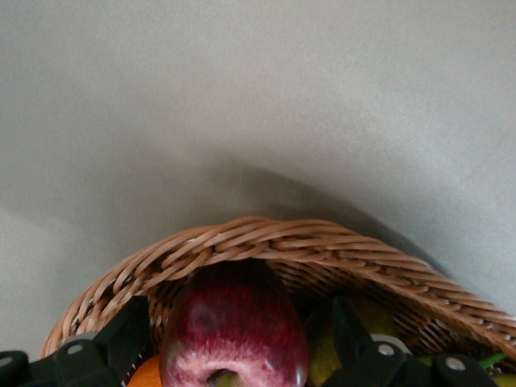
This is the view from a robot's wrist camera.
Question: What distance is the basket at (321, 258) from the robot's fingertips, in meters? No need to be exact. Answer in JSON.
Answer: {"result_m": 0.06}

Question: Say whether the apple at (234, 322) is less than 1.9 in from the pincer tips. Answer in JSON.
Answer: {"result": true}

